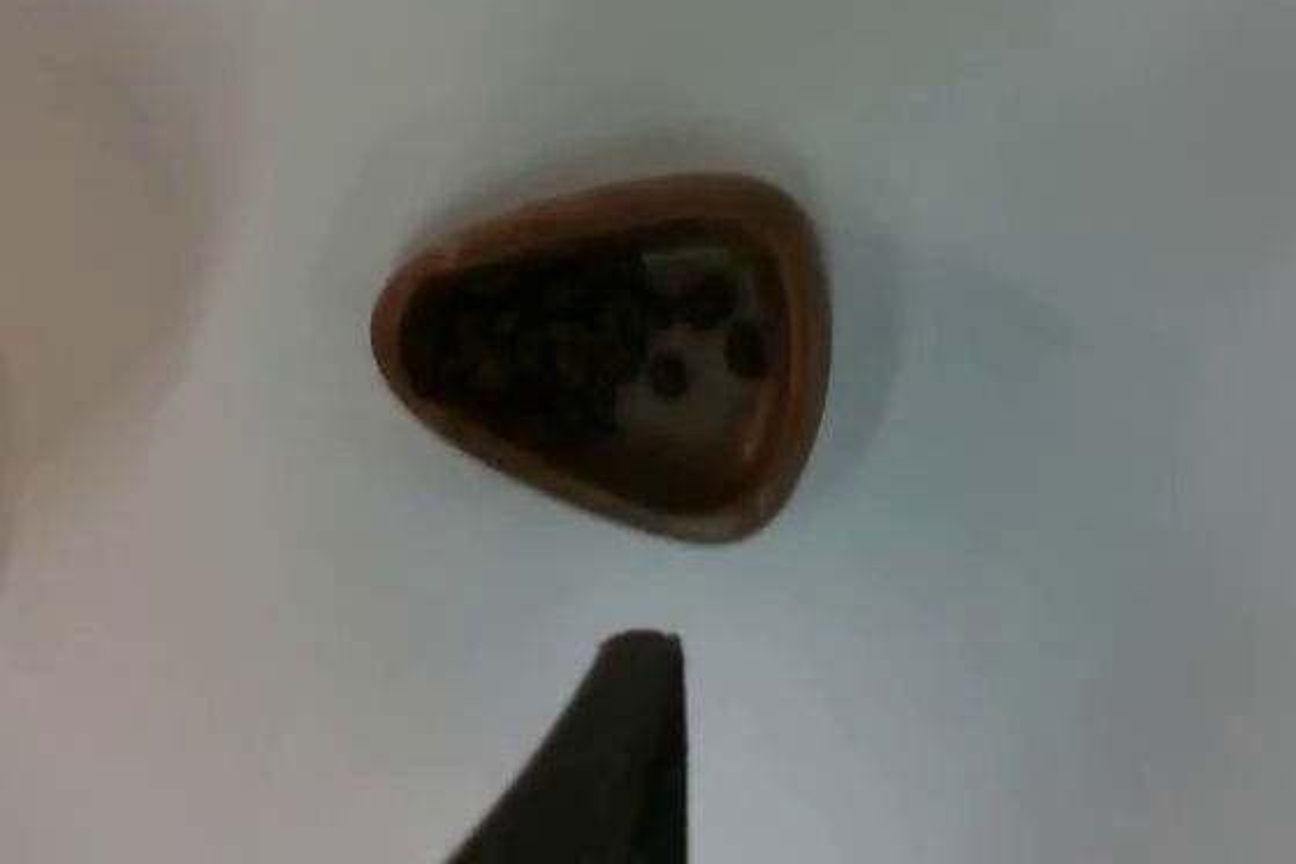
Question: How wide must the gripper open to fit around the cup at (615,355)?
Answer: approx. 9.6 cm

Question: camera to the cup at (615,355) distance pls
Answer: approx. 30.8 cm

